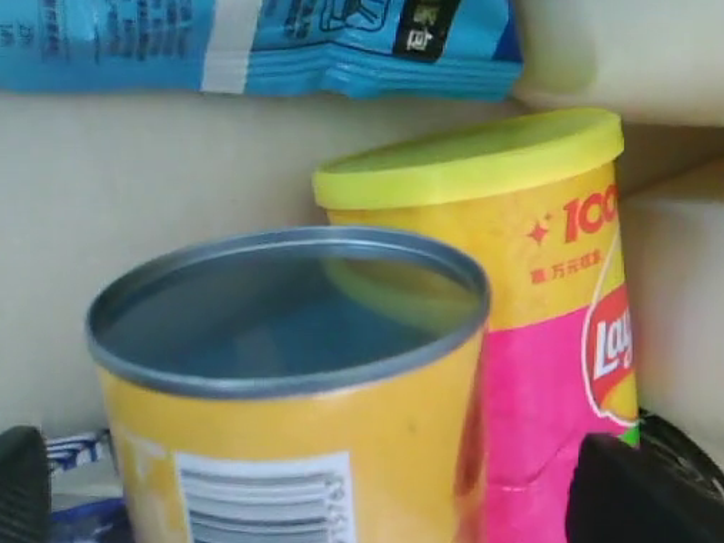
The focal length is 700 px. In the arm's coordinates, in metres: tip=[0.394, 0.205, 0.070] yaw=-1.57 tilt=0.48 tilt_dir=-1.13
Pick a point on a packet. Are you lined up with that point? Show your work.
Packet: pixel (236, 35)
Spot straight below the gripper: (321, 477)
Error right in the picture ~ 0.001 m
Error up in the picture ~ 0.080 m
Picture right, in the arm's axes = (cos(yaw), sin(yaw)) = (cos(-1.57), sin(-1.57)) = (0.001, -1.000)
Picture up, in the arm's axes = (-sin(yaw), cos(yaw)) = (1.000, 0.001)
Move = error right * picture right + error up * picture up = 0.001 * (0.001, -1.000) + 0.080 * (1.000, 0.001) = (0.080, -0.001) m
Target = tip + move = (0.394, 0.205) + (0.080, -0.001) = (0.474, 0.204) m
Length of the move = sqrt(0.080**2 + (-0.001)**2) = 0.080 m
Lined up (within 0.02 m)? 0.080 >= 0.02, so no
